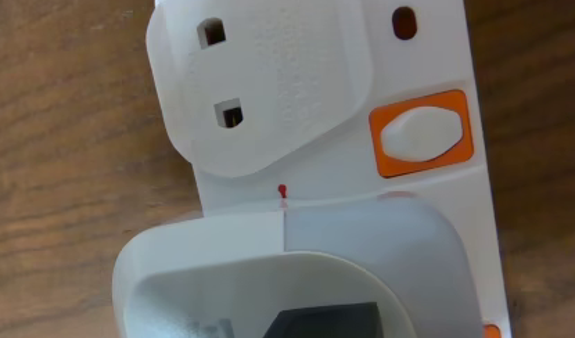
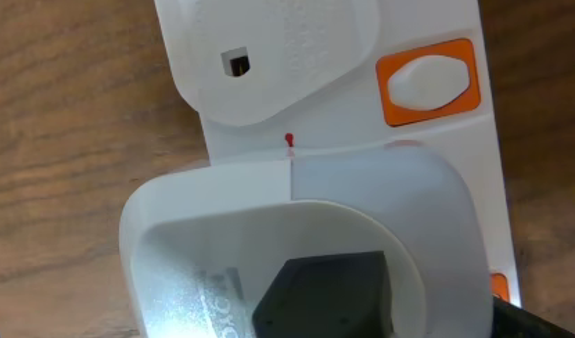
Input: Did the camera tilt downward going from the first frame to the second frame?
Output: yes
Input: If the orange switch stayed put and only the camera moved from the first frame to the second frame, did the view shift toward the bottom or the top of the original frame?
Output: the bottom
